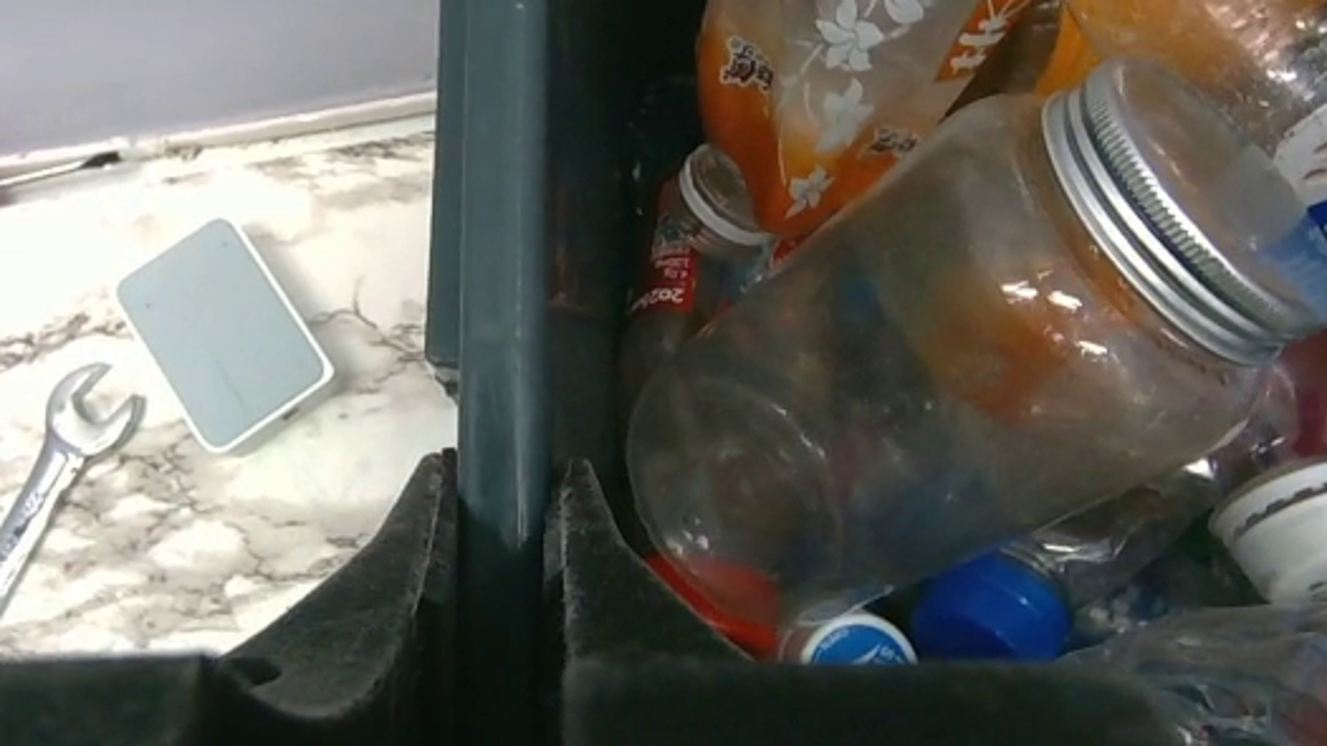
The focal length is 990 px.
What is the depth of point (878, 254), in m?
0.173
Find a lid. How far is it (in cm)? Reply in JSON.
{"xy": [1189, 208], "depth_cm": 13.9}
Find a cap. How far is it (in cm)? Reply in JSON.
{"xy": [1290, 524], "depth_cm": 18.3}
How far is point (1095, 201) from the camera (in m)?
0.144
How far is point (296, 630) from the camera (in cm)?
8.5
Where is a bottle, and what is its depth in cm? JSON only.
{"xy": [1042, 322], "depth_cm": 15.0}
